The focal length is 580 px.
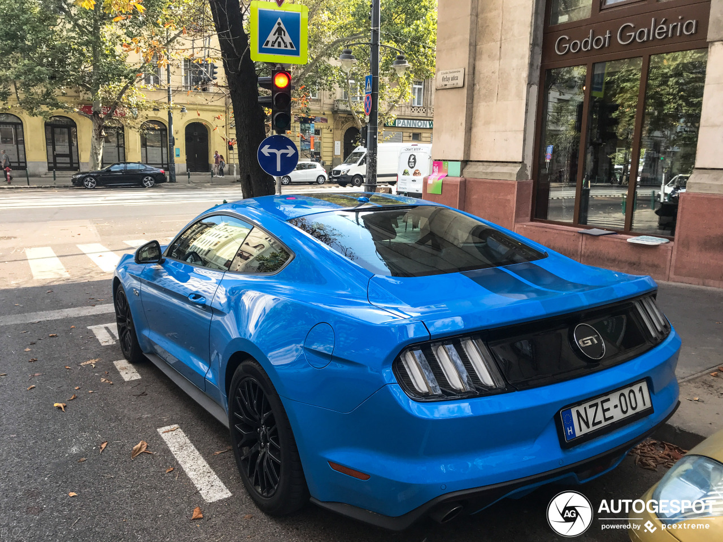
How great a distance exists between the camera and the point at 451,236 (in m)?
3.25

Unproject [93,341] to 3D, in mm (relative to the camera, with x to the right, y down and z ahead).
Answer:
(-2654, 696, 5762)

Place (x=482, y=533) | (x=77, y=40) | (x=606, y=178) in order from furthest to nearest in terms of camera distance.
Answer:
(x=77, y=40) → (x=606, y=178) → (x=482, y=533)

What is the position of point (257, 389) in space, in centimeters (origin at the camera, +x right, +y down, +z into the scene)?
(-49, 56, 276)

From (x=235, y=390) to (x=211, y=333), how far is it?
1.43 ft

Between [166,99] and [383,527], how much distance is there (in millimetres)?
41475

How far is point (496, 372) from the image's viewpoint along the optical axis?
220cm

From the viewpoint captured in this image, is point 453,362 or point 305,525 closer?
point 453,362

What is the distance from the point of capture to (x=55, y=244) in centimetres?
1188

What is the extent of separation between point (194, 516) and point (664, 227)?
7736 millimetres

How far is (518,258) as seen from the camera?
3123 mm

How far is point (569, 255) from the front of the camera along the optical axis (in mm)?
9359

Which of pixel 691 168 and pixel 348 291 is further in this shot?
pixel 691 168

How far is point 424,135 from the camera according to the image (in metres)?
51.1

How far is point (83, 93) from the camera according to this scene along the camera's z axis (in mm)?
35469

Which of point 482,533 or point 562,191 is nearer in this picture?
point 482,533

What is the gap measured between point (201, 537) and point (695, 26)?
8538 mm

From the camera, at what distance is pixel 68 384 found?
15.1ft

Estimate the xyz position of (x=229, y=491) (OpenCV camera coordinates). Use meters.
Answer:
(-0.69, 1.15, 3.04)

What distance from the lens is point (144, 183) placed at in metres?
31.8

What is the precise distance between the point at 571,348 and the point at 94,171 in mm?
32292

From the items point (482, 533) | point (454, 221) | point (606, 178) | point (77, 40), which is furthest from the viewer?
point (77, 40)

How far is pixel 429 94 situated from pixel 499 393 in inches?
1999
